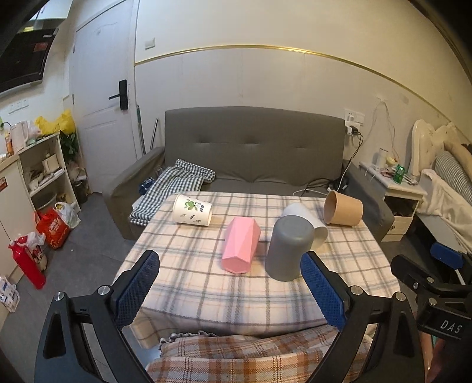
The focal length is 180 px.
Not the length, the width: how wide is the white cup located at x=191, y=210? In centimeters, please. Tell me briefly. The white cup located at x=191, y=210 is roughly 6.0 centimetres across.
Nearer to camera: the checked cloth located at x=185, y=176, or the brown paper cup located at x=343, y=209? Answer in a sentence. Of the brown paper cup located at x=343, y=209 and the checked cloth located at x=185, y=176, the one nearer the lens is the brown paper cup.
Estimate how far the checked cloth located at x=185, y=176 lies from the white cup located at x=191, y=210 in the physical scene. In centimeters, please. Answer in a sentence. The distance from the white cup located at x=191, y=210 to the checked cloth located at x=185, y=176 is 67.1 centimetres.
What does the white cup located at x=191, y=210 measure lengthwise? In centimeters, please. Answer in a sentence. The maximum extent of the white cup located at x=191, y=210 is roughly 8.7 centimetres.
